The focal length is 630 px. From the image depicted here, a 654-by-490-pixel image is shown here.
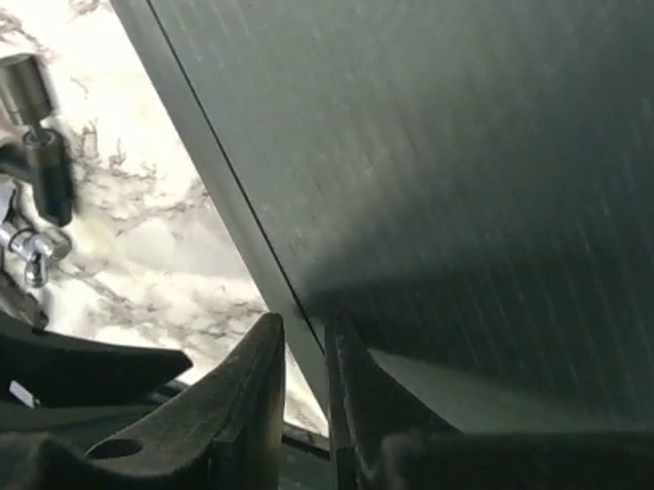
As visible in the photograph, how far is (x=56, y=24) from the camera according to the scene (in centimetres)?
37.0

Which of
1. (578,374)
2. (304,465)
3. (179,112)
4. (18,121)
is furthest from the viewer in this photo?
(304,465)

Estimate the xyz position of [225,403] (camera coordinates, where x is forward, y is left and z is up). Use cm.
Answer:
(8.9, 1.5, -2.3)

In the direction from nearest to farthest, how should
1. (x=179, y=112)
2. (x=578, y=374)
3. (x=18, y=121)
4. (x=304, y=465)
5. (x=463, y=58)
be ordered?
(x=463, y=58), (x=578, y=374), (x=179, y=112), (x=18, y=121), (x=304, y=465)

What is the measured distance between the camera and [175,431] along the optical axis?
0.079 m

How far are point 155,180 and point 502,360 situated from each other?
304 mm

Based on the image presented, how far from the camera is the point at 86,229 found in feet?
1.586

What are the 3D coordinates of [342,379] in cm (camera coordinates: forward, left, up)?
(9.9, -0.3, -2.1)

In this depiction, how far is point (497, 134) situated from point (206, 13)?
0.064 m

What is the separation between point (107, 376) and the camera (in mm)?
335

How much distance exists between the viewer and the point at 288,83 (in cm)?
12.5

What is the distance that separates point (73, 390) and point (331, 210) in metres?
0.255

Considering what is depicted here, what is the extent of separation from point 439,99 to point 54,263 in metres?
0.522

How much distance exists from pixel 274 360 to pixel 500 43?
6.9 cm

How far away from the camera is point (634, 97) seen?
0.092m

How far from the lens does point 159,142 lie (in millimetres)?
368

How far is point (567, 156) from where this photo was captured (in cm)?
10.2

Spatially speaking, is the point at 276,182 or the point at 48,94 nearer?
the point at 276,182

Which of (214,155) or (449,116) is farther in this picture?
(214,155)

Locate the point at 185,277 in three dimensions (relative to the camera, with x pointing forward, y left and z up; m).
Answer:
(0.431, 0.097, -0.022)

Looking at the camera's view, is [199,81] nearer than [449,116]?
No

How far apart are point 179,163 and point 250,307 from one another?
102 millimetres

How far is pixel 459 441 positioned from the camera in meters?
0.033
